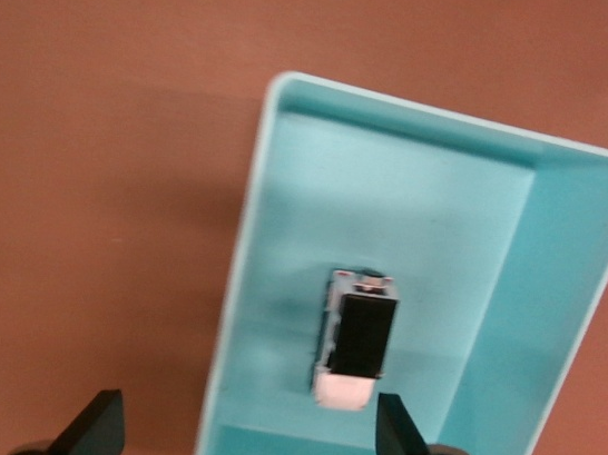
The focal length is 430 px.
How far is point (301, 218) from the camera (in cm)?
36.1
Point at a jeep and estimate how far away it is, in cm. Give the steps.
Location: (355, 338)
Opposite edges: (319, 335), (386, 347)
Size in the image = sqrt((386 - 319)^2 + (347 - 335)^2) = 68 px
Real size ≈ 5.6 cm
Depth = focal length * real size / size in the image = 430 * 5.6 / 68 = 35.4 cm
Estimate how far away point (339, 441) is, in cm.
42.0
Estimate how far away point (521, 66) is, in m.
0.34
